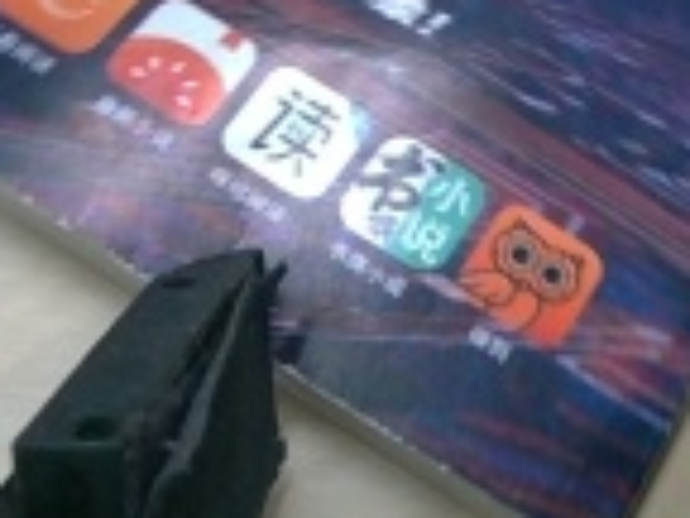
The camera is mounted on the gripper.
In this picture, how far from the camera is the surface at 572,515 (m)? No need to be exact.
0.11 metres.

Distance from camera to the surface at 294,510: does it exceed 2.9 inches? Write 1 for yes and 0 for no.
1

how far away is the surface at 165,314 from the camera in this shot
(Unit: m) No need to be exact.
0.08 metres.

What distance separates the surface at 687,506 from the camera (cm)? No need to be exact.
11 centimetres.

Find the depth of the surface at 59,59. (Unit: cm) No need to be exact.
11 centimetres.

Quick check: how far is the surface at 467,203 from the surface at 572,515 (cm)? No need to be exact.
3 centimetres.

